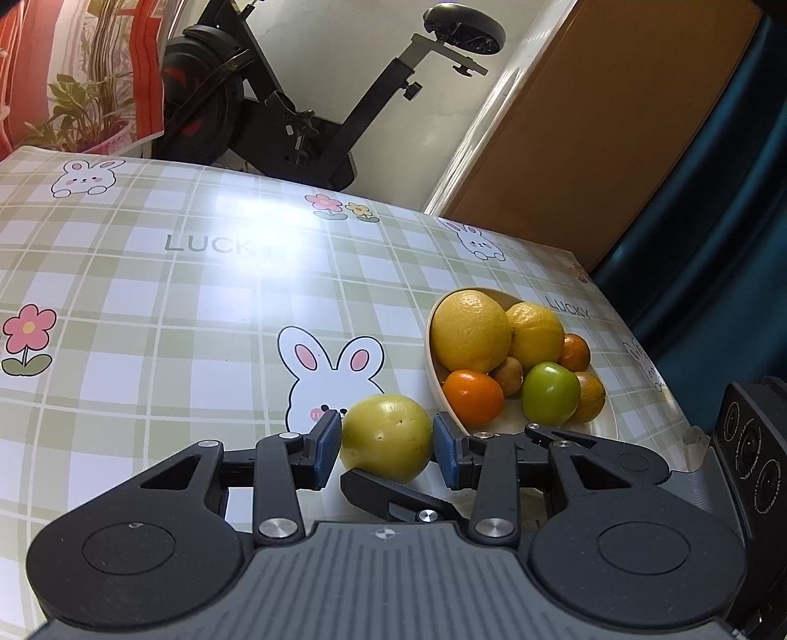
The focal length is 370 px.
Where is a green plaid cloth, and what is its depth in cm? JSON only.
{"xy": [173, 276], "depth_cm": 21.5}
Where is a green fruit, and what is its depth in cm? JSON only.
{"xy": [550, 387], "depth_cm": 23.0}
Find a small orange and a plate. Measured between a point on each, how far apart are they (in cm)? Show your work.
Small orange: pixel (476, 399), depth ≈ 21.2 cm
Plate: pixel (512, 421), depth ≈ 24.8 cm
Difference across the image ≈ 4.4 cm
Depth difference = 24.8 − 21.2 = 3.6 cm
Total distance = √(difference across the image² + depth difference²) = √(4.4² + 3.6²) = 5.7 cm
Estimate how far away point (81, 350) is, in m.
0.152
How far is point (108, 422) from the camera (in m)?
0.139
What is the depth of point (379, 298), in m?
0.287
